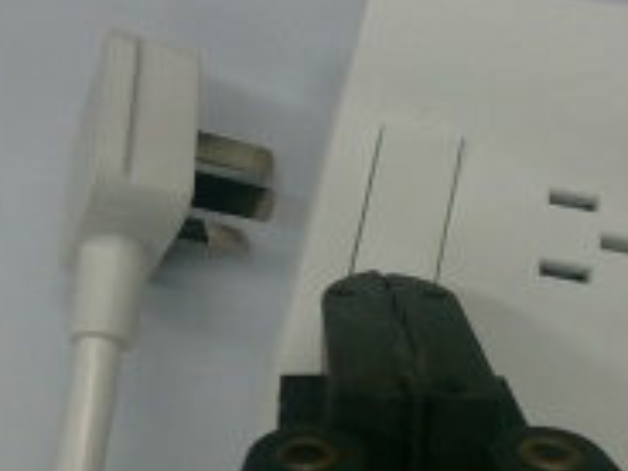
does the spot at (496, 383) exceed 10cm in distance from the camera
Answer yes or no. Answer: No
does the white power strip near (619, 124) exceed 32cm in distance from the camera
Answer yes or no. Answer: No
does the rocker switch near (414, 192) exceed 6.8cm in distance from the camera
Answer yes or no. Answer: Yes
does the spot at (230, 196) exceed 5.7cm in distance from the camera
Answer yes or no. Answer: Yes
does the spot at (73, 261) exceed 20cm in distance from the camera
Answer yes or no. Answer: No
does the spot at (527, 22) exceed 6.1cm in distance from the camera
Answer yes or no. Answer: Yes
